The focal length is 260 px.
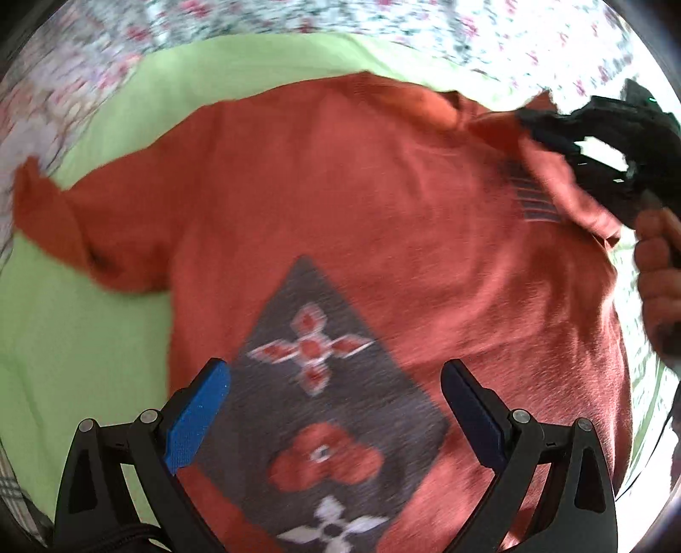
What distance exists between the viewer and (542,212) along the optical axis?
234mm

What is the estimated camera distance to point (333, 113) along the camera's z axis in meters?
0.237

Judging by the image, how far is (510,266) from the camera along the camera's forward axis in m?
0.216

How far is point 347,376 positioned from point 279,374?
0.147 feet

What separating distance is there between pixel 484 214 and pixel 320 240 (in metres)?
0.174

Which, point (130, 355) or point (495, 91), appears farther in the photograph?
point (495, 91)

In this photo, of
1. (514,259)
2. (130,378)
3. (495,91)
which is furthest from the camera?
(495,91)

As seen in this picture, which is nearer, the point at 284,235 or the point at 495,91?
the point at 284,235

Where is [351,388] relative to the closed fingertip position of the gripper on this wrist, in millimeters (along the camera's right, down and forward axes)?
(11, 34, 36)

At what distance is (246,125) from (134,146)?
15.3cm

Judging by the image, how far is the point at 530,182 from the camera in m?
0.236

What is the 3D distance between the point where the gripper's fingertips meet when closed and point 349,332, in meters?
0.051

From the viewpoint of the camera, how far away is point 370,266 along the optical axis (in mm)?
199

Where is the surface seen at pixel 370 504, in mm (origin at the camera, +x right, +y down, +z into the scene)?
(24, 153, 135)

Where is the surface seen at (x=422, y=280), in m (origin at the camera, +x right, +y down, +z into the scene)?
(0.069, -0.004, 0.201)

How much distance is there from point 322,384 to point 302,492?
81 millimetres

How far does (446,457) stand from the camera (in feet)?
0.494

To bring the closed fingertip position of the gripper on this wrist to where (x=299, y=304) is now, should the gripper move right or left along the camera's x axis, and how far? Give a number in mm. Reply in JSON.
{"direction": "left", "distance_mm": 25}

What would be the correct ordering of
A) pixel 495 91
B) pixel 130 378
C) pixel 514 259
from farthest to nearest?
pixel 495 91, pixel 514 259, pixel 130 378

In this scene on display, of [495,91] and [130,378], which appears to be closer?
[130,378]

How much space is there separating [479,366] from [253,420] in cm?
17.2

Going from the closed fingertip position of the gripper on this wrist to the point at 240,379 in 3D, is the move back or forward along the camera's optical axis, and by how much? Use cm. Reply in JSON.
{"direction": "forward", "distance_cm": 3.0}

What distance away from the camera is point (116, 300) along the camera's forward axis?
0.168 m

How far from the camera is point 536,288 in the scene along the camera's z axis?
0.687ft

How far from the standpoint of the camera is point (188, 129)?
21.5 cm

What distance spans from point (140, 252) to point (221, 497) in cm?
20.1

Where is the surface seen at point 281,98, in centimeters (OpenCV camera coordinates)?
(-6.1, -21.5, 24.0)
